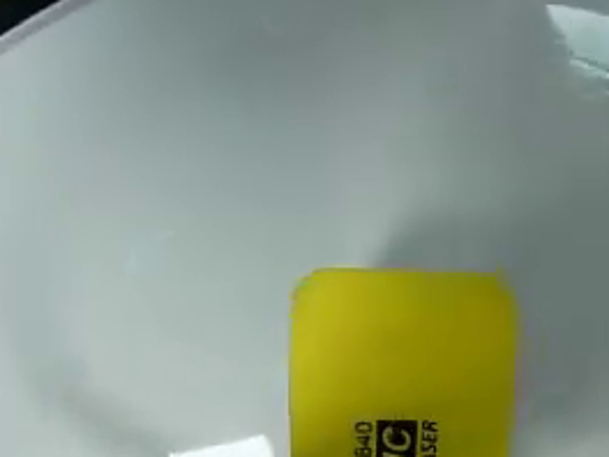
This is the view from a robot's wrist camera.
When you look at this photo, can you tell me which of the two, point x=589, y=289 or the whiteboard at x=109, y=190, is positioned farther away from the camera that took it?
That's the whiteboard at x=109, y=190.
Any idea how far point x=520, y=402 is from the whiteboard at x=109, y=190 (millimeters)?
Roughly 184 millimeters.
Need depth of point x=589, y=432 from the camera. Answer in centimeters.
The camera is 14 centimeters from point x=589, y=432.
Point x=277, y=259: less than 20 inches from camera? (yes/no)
Yes
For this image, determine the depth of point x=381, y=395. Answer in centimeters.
Around 9 centimeters.
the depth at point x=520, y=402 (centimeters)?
Point x=520, y=402 sits about 15 centimeters away.
